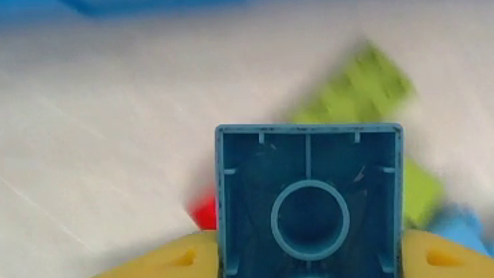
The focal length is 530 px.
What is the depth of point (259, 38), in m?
0.247
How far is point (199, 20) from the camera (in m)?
0.246
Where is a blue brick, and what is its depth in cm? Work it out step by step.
Position in the image: (307, 193)
Opposite edges: (220, 253), (398, 253)
Size in the image = 398 - 220 = 178 px
Actual size ≈ 2.8 cm
Depth = focal length × actual size / size in the image = 530 × 2.8 / 178 = 8.3 cm
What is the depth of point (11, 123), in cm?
23.3
